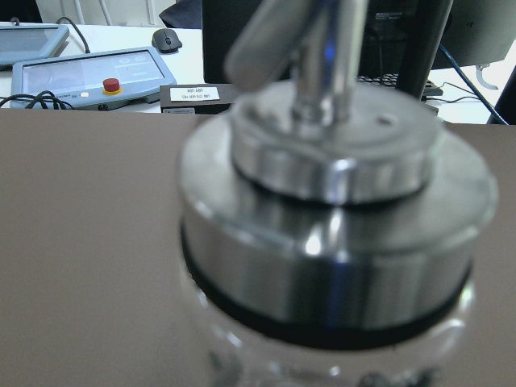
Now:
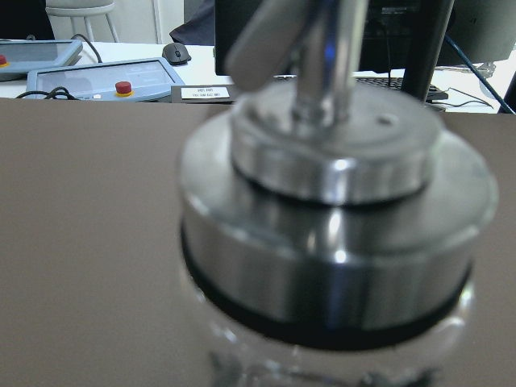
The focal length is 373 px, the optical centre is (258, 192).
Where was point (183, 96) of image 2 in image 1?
[172, 98]
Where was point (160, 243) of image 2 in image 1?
[145, 283]
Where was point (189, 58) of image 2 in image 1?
[180, 45]
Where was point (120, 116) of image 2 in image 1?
[106, 130]
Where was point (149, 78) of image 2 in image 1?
[138, 72]
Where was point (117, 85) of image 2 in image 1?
[104, 82]
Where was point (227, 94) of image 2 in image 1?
[217, 96]
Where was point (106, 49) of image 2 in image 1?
[93, 35]
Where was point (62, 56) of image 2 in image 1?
[48, 45]
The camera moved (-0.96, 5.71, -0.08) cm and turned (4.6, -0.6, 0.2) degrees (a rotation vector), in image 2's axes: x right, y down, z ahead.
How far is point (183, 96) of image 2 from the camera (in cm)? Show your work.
Same point in image 1: (172, 98)
Lens distortion: small
Without the rotation = (172, 98) rotated by (-4.6, 0.6, -0.2) degrees = (177, 130)
Shift in y = 130 − 96 = 34 px
Pixels from centre = 130 − 192 = -62 px
Depth = (focal length × move down − pixels from centre × move ahead) / shift = (373 × 5.71 − (-62) × (-0.08)) / 34 = (2129.83 − 4.96) / 34 = 2124.87 / 34 = 62.5 cm
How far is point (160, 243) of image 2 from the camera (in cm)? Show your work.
Same point in image 1: (145, 283)
Lens distortion: small
Without the rotation = (145, 283) rotated by (-4.6, 0.6, -0.2) degrees = (147, 315)
Shift in y = 315 − 243 = 72 px
Pixels from centre = 315 − 192 = 123 px
Depth = (focal length × move down − pixels from centre × move ahead) / shift = (373 × 5.71 − 123 × (-0.08)) / 72 = (2129.83 − (-9.84)) / 72 = 2139.67 / 72 = 29.7 cm
